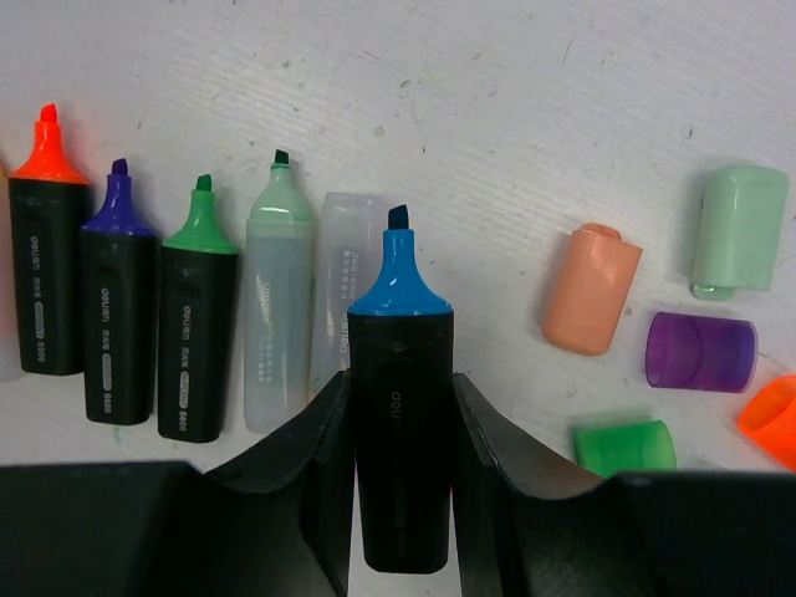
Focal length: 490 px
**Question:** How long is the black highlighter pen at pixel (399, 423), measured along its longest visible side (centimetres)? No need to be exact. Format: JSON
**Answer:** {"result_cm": 10}

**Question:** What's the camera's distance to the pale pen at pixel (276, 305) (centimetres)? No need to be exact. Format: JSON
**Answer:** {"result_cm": 17}

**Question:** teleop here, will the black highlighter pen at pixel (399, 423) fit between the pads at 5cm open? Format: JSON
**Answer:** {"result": true}

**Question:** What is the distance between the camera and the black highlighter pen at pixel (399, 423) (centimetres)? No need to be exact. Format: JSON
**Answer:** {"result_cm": 12}

